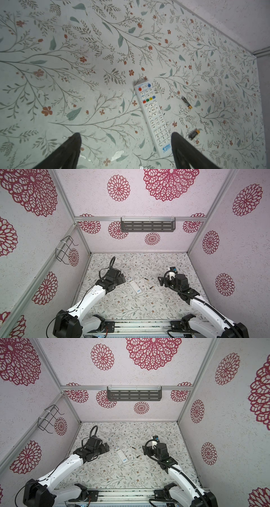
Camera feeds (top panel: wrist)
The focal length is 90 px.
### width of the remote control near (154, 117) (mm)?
That'd be about 50 mm.

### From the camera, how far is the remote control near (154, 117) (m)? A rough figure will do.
The remote control near (154, 117) sits about 0.25 m away.

